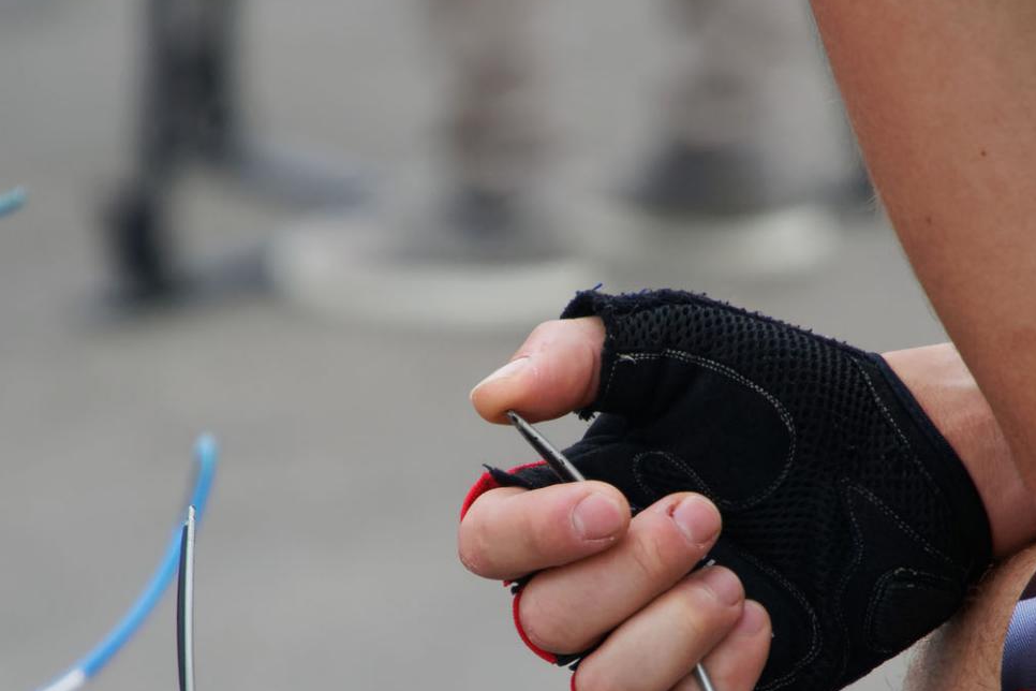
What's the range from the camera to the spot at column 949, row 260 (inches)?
24.3 inches from the camera.
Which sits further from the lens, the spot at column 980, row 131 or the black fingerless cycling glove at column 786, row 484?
The black fingerless cycling glove at column 786, row 484, it's more distant.
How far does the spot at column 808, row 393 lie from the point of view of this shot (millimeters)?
739 millimeters.
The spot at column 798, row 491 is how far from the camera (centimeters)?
It's 73.7 centimeters away.
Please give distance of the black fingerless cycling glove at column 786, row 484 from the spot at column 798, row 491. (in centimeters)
Around 0.4 centimeters.
